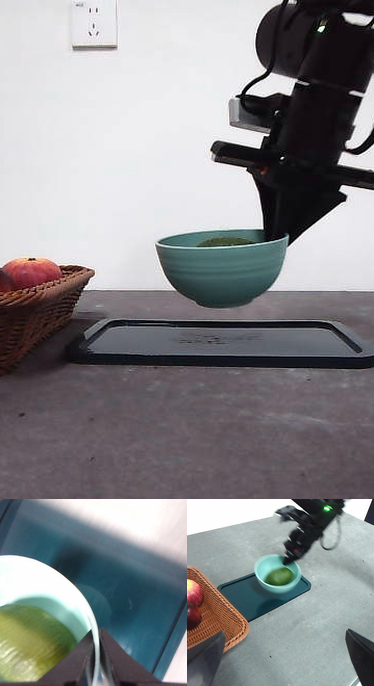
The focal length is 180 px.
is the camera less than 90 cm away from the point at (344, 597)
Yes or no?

Yes

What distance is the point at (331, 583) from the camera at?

59.6 cm

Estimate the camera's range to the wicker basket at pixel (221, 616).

43.7 cm

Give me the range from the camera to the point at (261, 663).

39.1 cm

